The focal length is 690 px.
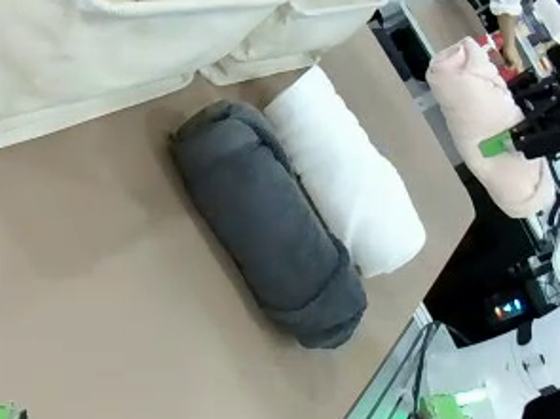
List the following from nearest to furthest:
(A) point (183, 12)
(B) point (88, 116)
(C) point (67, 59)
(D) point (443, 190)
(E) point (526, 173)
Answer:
(C) point (67, 59)
(A) point (183, 12)
(B) point (88, 116)
(E) point (526, 173)
(D) point (443, 190)

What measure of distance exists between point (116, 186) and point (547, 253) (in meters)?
1.833

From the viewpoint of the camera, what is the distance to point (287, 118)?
0.673m

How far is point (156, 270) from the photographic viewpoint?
1.564ft

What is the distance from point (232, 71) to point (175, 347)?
31.3 centimetres

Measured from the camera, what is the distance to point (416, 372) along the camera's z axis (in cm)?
102.1

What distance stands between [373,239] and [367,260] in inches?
0.92

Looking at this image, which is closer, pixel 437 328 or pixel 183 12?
pixel 183 12

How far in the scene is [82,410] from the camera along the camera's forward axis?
373mm

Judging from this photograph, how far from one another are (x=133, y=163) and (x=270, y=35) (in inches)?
7.99

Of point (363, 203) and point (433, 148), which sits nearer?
point (363, 203)

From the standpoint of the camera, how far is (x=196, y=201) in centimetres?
53.4

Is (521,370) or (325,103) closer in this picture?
(325,103)

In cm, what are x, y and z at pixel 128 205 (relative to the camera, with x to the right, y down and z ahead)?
(-10.8, -0.3, 48.4)

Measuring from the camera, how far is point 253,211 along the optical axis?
0.513 m

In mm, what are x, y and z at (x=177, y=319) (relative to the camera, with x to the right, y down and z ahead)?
(-71, 77, 470)

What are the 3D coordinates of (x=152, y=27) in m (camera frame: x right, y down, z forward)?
(-0.073, -0.107, 0.390)

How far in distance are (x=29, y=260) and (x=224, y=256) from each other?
188 mm

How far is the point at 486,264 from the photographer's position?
2.072 metres

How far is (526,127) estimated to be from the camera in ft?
2.299

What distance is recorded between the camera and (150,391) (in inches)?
16.64

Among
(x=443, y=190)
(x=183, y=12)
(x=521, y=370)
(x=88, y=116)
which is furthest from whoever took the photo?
(x=443, y=190)

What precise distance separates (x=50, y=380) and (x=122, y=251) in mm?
117
